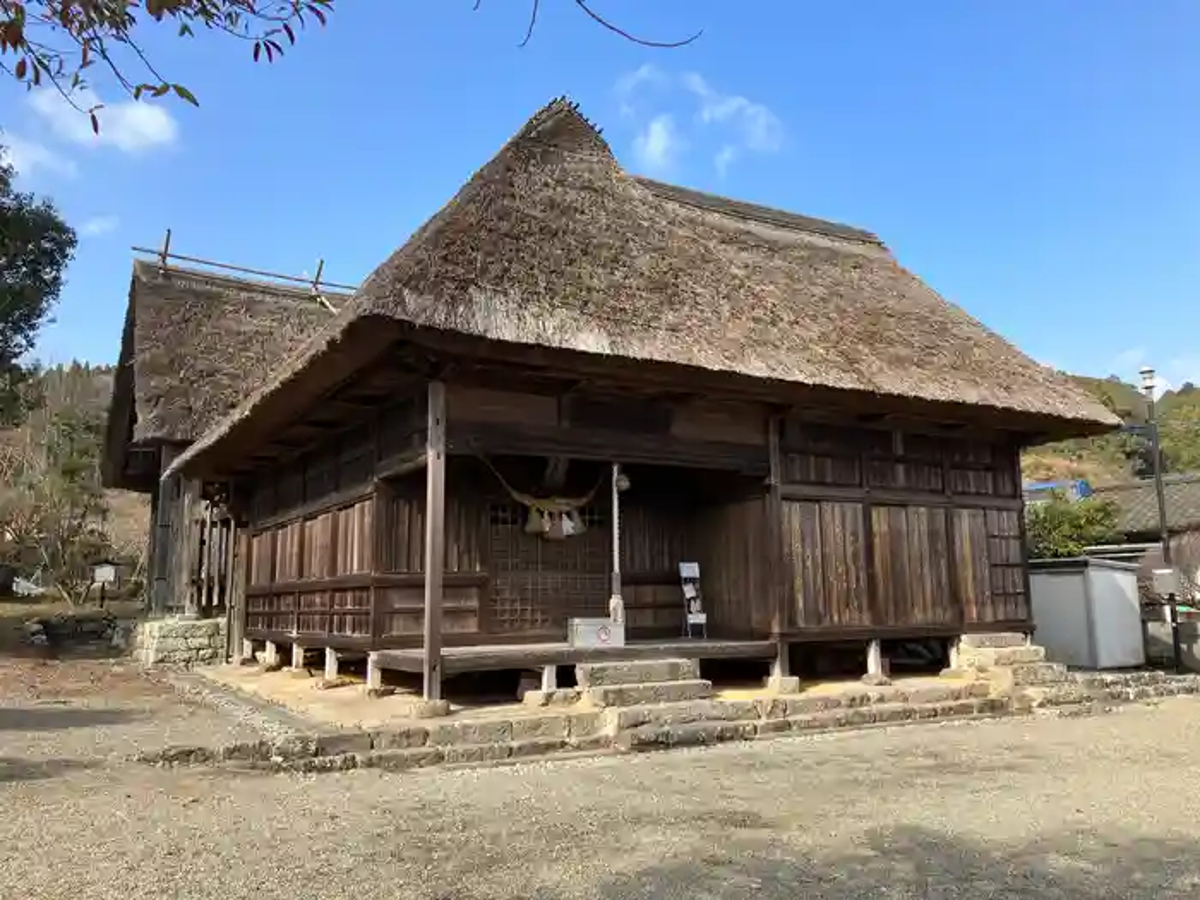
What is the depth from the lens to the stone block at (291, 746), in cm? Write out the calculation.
Edge pixels: (272, 745), (316, 747)
Actual size across the view ~ 32.3 cm
Size in pixels = sqrt((316 - 272)**2 + (747 - 745)**2) = 44 px
Focal length ~ 930 px
Distance from the camera = focal length * actual size / size in pixels = 930 * 32.3 / 44 = 682.7 cm
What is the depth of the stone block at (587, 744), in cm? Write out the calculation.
Edge pixels: (567, 743), (611, 741)
Actual size across the view ~ 36.3 cm
Size in pixels = sqrt((611 - 567)**2 + (743 - 741)**2) = 44 px
Distance from the camera = focal length * actual size / size in pixels = 930 * 36.3 / 44 = 767.2 cm
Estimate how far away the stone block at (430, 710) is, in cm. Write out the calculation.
Edge pixels: (410, 709), (451, 708)
Actual size across the view ~ 34.4 cm
Size in pixels = sqrt((451 - 410)**2 + (709 - 708)**2) = 41 px
Distance from the camera = focal length * actual size / size in pixels = 930 * 34.4 / 41 = 780.3 cm
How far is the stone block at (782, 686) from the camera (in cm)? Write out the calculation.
Edge pixels: (765, 684), (800, 684)
Actual size across the view ~ 35.9 cm
Size in pixels = 800 - 765 = 35 px
Distance from the camera = focal length * actual size / size in pixels = 930 * 35.9 / 35 = 953.9 cm
